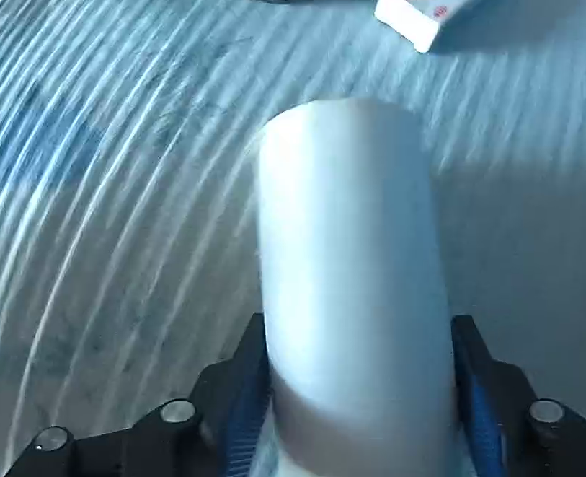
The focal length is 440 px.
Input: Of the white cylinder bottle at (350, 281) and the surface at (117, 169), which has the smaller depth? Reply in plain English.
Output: It looks like the white cylinder bottle at (350, 281) is nearer.
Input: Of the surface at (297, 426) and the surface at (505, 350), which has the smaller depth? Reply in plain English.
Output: It looks like the surface at (297, 426) is nearer.
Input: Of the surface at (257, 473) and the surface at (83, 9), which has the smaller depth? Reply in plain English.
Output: It looks like the surface at (257, 473) is nearer.
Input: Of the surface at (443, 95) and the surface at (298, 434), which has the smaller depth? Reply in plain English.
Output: It looks like the surface at (298, 434) is nearer.
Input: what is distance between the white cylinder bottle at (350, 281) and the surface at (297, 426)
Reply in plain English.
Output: Around 34 mm.
